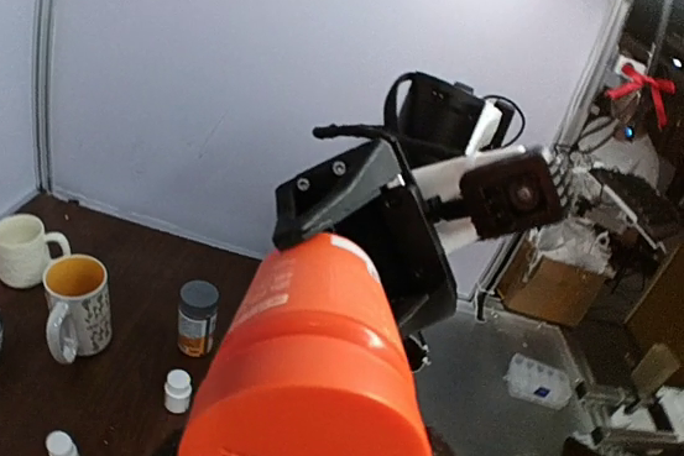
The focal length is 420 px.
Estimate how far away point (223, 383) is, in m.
0.072
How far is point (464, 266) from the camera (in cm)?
81.8
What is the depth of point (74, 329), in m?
0.478
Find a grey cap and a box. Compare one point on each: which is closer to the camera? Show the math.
Grey cap: at (198, 294), depth ~ 53.4 cm
Box: at (555, 292), depth ~ 80.9 cm
Comparison: 53.4 < 80.9
Answer: grey cap
